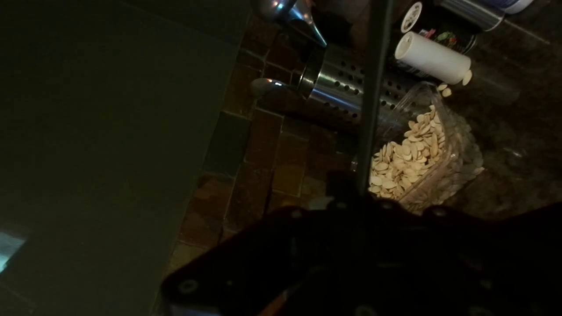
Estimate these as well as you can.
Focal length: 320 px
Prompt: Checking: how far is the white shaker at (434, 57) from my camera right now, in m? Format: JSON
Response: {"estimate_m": 0.421}

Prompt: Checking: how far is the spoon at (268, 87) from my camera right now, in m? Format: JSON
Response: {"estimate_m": 0.444}

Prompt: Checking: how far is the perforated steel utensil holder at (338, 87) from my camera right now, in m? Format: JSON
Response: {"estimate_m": 0.450}

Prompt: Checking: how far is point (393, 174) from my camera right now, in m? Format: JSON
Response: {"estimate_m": 0.448}

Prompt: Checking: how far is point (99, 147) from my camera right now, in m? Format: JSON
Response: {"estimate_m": 0.402}

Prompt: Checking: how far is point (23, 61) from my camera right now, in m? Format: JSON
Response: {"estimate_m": 0.418}

